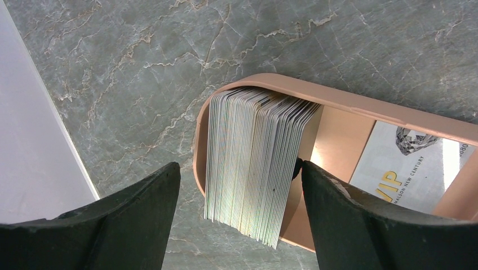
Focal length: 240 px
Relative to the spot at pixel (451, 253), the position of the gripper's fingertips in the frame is higher.
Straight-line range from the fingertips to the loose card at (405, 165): 4.2in.
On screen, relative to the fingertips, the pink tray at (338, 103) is higher.
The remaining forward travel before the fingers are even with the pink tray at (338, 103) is 0.3in.
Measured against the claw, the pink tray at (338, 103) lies right.
